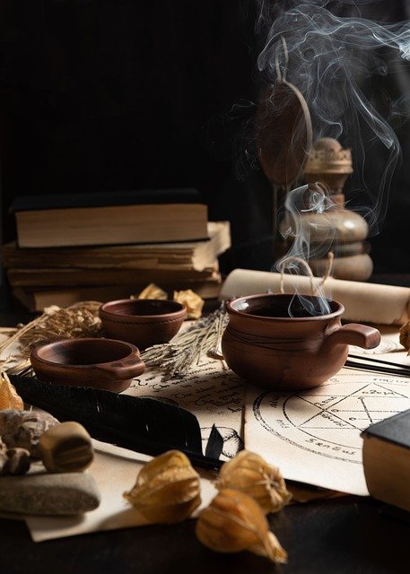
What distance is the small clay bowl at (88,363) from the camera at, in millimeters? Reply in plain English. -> Depth: 970 millimetres.
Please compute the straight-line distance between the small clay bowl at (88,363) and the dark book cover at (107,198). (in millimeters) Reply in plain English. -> ~437 millimetres
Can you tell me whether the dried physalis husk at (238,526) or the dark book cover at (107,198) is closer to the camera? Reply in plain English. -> That would be the dried physalis husk.
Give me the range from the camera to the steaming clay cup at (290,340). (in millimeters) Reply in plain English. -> Roughly 926 millimetres.
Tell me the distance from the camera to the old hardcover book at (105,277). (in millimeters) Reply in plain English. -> The camera is 1337 millimetres from the old hardcover book at (105,277).
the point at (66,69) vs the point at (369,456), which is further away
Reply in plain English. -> The point at (66,69) is deeper.
